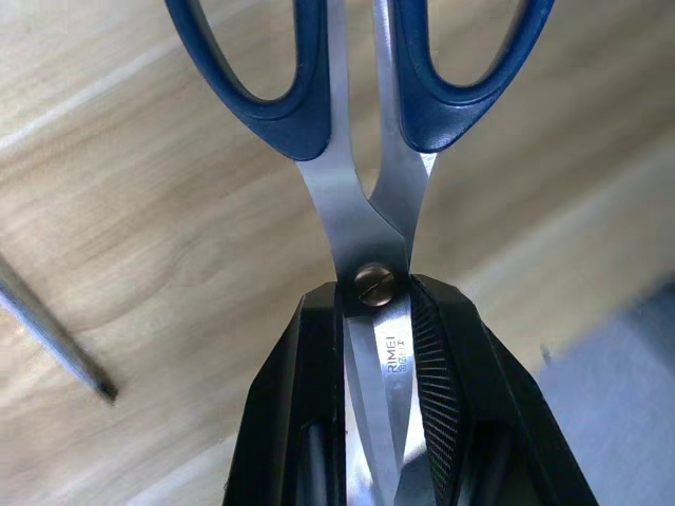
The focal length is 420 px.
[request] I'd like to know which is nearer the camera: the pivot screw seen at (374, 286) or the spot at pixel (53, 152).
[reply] the pivot screw seen at (374, 286)
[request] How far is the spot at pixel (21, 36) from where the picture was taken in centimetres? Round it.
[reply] approx. 14 cm
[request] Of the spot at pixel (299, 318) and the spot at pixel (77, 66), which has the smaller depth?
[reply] the spot at pixel (299, 318)
